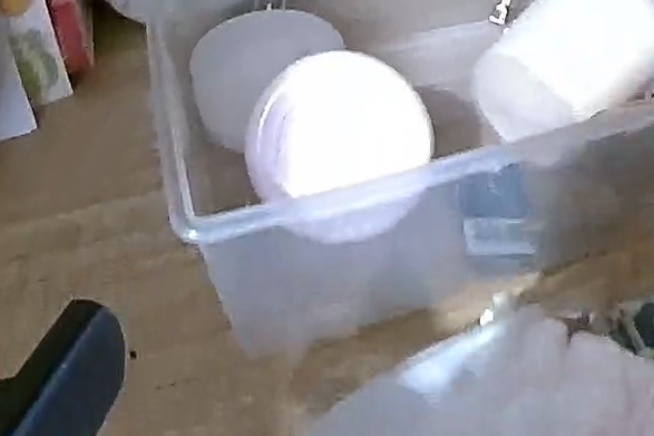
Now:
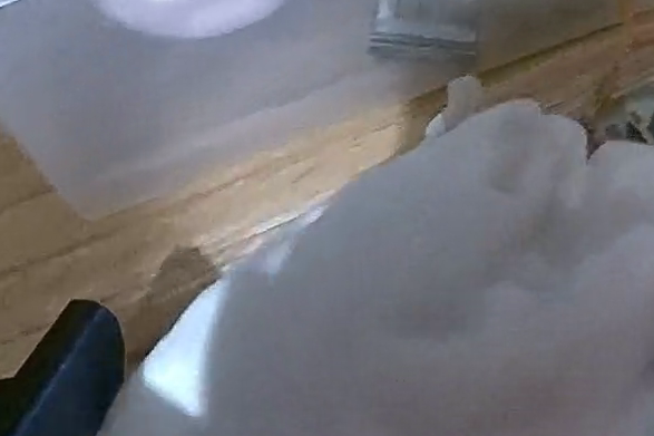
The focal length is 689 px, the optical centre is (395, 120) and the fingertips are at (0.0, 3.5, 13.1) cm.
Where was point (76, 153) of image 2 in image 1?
[254, 314]
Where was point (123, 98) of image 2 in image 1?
[289, 282]
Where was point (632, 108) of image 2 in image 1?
[622, 306]
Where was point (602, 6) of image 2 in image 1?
[617, 226]
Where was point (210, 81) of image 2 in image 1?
[345, 273]
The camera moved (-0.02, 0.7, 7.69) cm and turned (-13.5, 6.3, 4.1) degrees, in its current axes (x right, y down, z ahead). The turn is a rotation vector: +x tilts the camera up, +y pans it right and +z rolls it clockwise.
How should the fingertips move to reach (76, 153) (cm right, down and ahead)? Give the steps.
Same point in image 1: (254, 314)
Lens distortion: too large to triangulate
Estimated depth ≈ 11.8 cm
Right of the camera ≈ -5.9 cm
Down from the camera ≈ 0.6 cm
From the fingertips = (right, down, depth) − fingertips = (-5.9, 0.6, 11.8) − (0.0, 3.5, 13.1) = (-5.9, -2.9, -1.3) cm
Between the fingers? no
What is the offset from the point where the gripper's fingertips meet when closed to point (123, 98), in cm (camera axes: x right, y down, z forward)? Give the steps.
Same point in image 1: (289, 282)
Lens distortion: too large to triangulate
Estimated depth ≈ 11.2 cm
Right of the camera ≈ -4.7 cm
Down from the camera ≈ -0.4 cm
From the fingertips = (right, down, depth) − fingertips = (-4.7, -0.4, 11.2) − (0.0, 3.5, 13.1) = (-4.7, -3.9, -1.9) cm
Between the fingers? no
